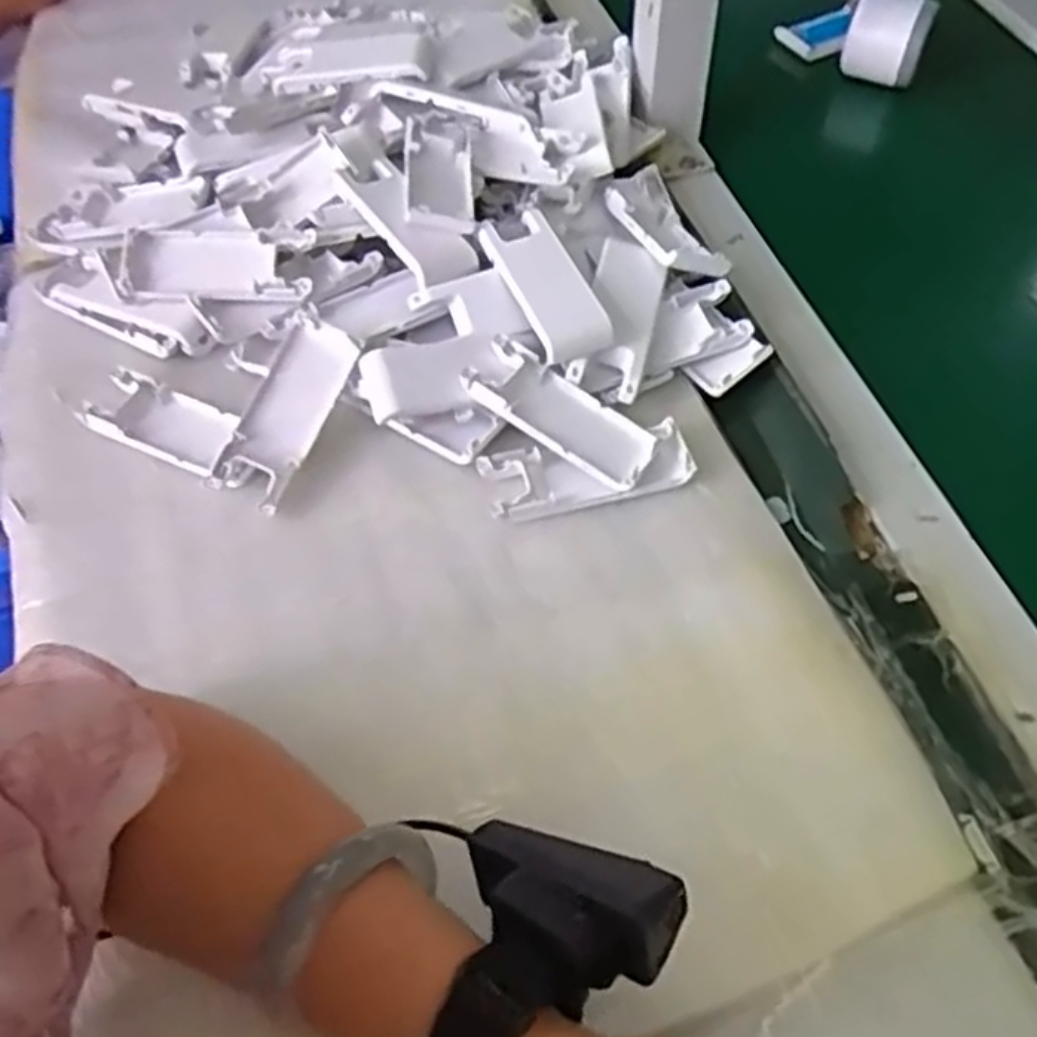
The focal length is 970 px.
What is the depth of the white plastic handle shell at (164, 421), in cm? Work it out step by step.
Opposite edges: (82, 403), (251, 476)
Physical size ≈ 9.6 cm
Size in the image = √((251 − 82)² + (476 − 403)²) = 184 px
Distance = focal length × physical size ÷ size in the image = 970 × 9.6 ÷ 184 = 50.6 cm
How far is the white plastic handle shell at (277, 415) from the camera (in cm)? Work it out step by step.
Opposite edges: (328, 323), (236, 487)
Physical size ≈ 9.6 cm
Size in the image = √((328 − 236)² + (487 − 323)²) = 188 px
Distance = focal length × physical size ÷ size in the image = 970 × 9.6 ÷ 188 = 49.5 cm
